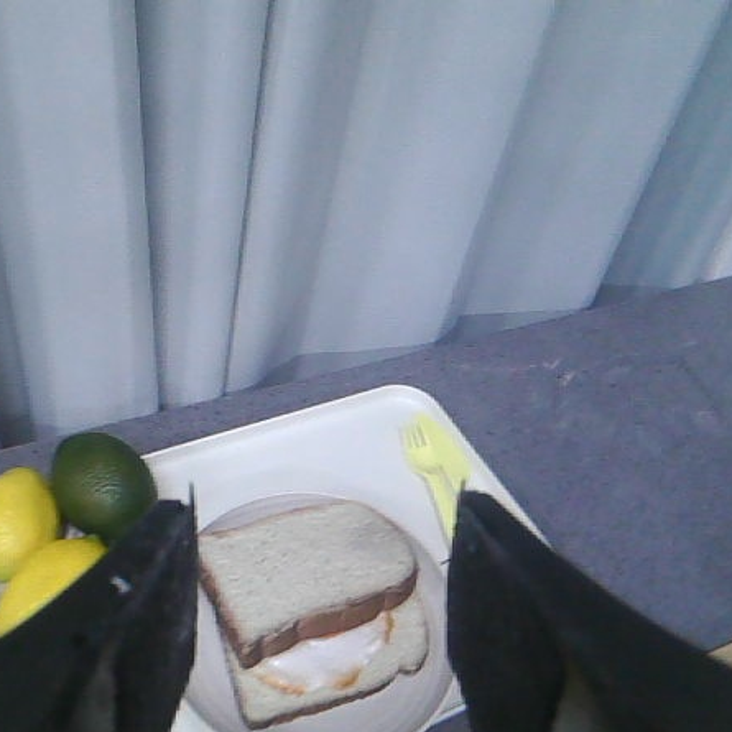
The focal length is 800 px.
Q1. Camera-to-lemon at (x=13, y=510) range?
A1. roughly 0.521 m

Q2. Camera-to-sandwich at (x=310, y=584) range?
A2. roughly 0.503 m

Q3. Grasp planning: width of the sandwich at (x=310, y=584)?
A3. roughly 0.128 m

